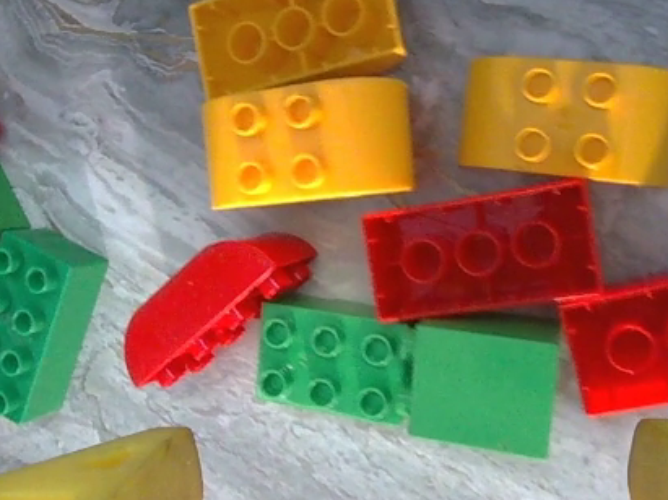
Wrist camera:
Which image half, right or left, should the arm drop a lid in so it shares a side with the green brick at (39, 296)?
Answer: left
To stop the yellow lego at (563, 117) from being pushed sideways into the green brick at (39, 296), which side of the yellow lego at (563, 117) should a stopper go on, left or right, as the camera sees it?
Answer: left
